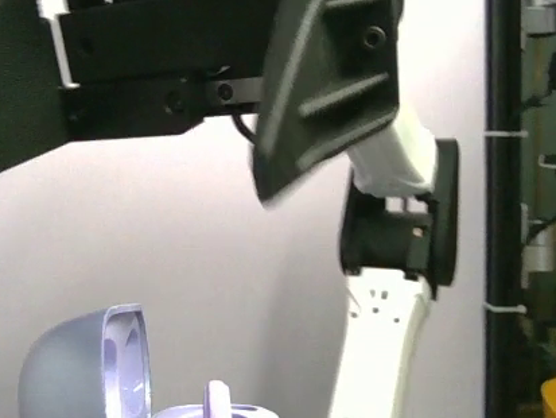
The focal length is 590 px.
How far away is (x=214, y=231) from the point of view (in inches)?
27.64

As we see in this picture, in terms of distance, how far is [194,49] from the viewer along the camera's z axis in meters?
0.19

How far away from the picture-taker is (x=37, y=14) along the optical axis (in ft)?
0.63

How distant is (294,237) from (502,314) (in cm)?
26.3

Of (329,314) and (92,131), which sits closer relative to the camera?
(92,131)

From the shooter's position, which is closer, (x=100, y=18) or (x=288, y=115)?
(x=288, y=115)

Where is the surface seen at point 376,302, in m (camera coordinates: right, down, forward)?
(0.076, 0.073, 0.472)

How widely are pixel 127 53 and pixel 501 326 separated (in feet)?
2.13

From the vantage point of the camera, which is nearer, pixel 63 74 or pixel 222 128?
pixel 63 74

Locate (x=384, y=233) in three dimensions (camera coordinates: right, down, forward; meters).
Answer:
(0.087, 0.020, 0.500)

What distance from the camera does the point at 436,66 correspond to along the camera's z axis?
0.70 m

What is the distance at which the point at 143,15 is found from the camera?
0.19 meters

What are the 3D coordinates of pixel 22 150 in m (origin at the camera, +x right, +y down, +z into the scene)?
(-0.082, -0.019, 0.180)

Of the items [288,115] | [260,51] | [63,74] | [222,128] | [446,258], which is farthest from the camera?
[222,128]

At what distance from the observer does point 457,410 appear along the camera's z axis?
29.94 inches

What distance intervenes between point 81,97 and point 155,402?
585mm

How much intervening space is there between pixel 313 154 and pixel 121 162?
581 millimetres

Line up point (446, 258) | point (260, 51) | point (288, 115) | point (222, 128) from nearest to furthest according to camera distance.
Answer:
1. point (288, 115)
2. point (260, 51)
3. point (446, 258)
4. point (222, 128)

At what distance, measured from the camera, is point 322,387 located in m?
0.73

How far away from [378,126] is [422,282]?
330 mm

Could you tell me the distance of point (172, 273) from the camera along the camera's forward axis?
0.70 metres

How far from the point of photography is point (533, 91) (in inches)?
27.66

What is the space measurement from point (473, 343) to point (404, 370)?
0.34 meters
